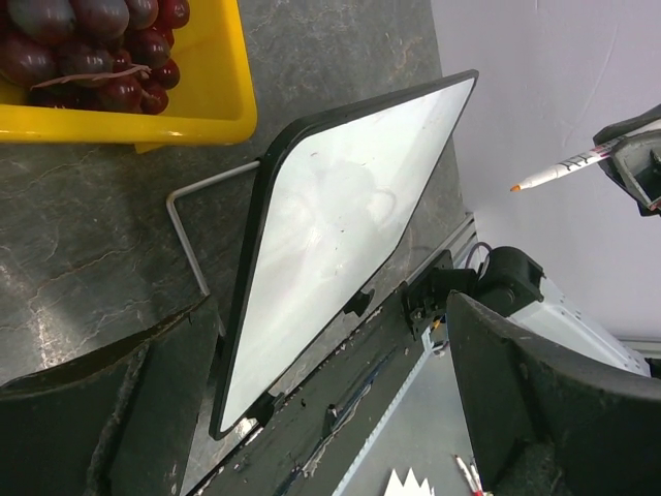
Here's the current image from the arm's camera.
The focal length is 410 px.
Prompt: Are the camera and the point at (220,378) less than 41 centimeters apart?
Response: yes

Prompt: Is the point at (616,385) less than 3 centimeters out from the lens?
Response: no

Prompt: Of the point at (281,223) and the point at (559,28), which sits deeper in the scene? Answer in a sentence.
Response: It would be the point at (559,28).

Prompt: How far away from the viewer does the point at (496,67) sit (cm)? Tell me briefly.
Response: Around 73 centimeters.

Prompt: Estimate the camera's range to the point at (387,349). [cm] Tell me briefly.
Response: Roughly 49 centimeters.

Prompt: At what distance from the camera does the point at (451,245) appear (cm)? Answer in a sentence.
Response: That's 73 centimeters.

Prompt: Any idea how far the point at (496,67) is from the point at (387,349) (cm)? Answer in a sentence.
Response: That's roughly 56 centimeters.

Prompt: Determine the distance from the point at (616,385) to the point at (220,378). [cm] Tell me briefly.
Response: Roughly 18 centimeters in a straight line.

